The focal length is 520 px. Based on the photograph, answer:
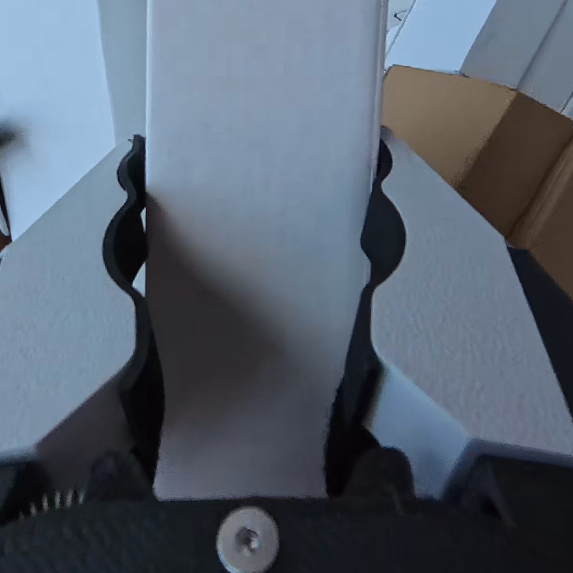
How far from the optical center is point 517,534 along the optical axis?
0.06 m

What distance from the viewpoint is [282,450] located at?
140 millimetres

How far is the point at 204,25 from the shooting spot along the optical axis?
9.8cm

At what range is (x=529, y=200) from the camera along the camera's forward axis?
263 millimetres

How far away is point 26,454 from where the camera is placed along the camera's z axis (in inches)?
2.59

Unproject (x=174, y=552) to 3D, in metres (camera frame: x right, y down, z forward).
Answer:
(-0.011, 0.024, 0.055)

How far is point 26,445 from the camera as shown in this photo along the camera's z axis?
66mm

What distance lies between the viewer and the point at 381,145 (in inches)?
4.73

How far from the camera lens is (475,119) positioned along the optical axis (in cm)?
25.6

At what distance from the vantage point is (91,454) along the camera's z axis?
7.3cm
